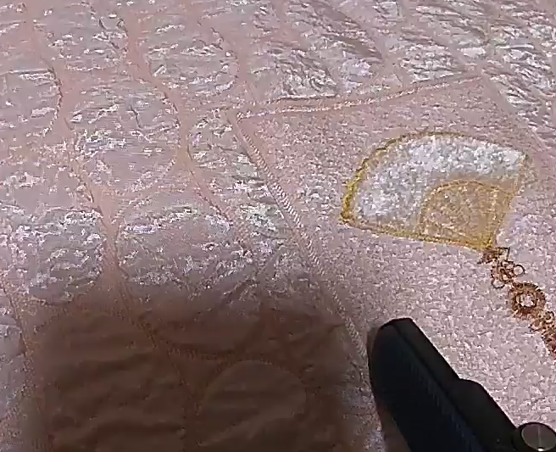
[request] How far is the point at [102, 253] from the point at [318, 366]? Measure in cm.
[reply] 5.8 centimetres
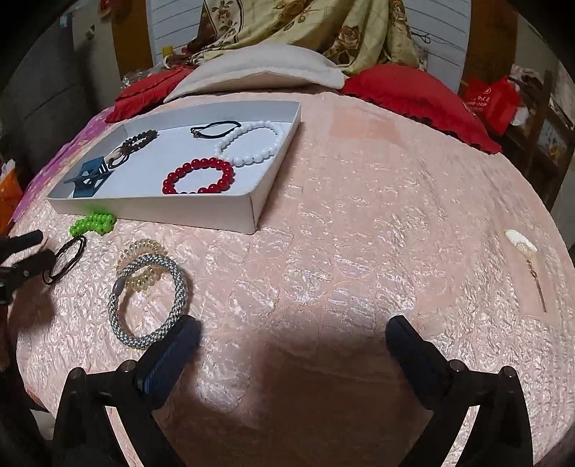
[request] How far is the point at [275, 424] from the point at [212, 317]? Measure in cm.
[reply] 6.5 centimetres
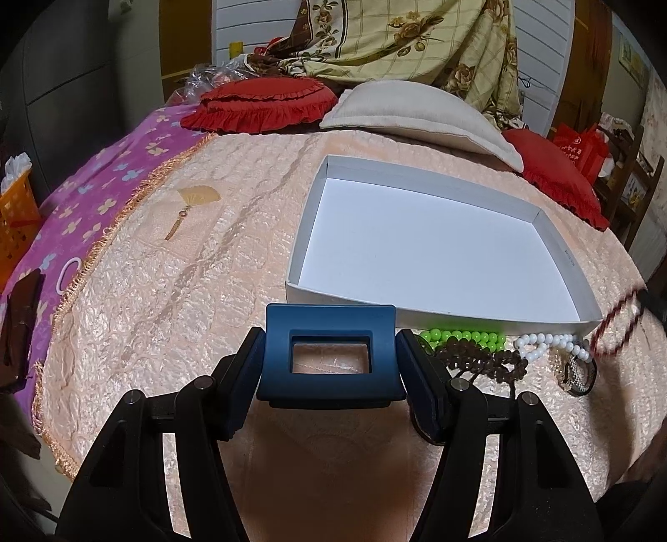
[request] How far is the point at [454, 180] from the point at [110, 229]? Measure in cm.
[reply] 44.7 centimetres
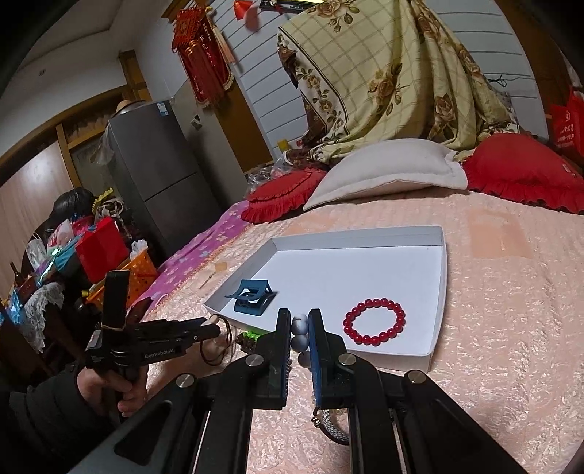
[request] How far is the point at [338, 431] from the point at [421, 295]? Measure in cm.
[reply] 17.1 centimetres
